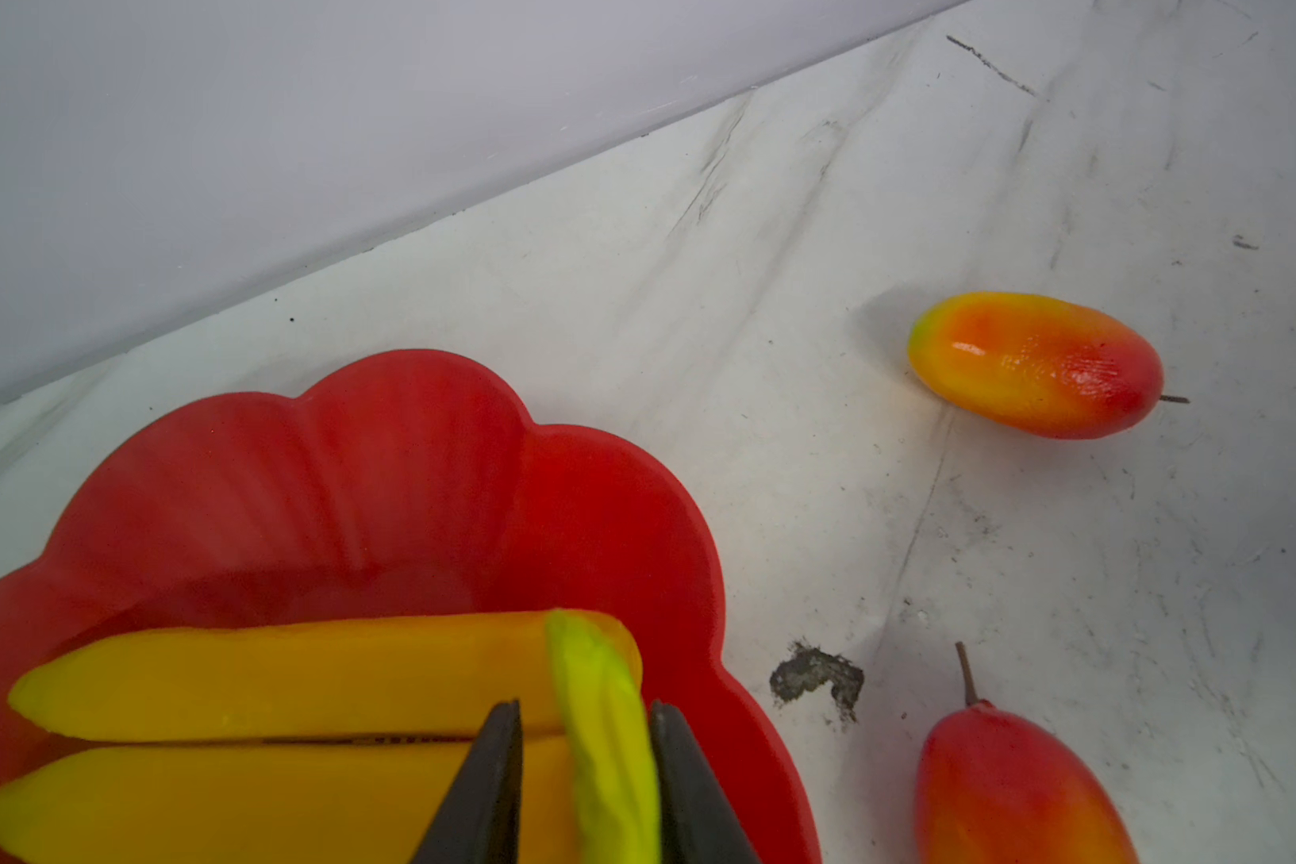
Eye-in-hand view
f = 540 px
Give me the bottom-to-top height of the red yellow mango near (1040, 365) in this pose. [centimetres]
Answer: 4.4cm
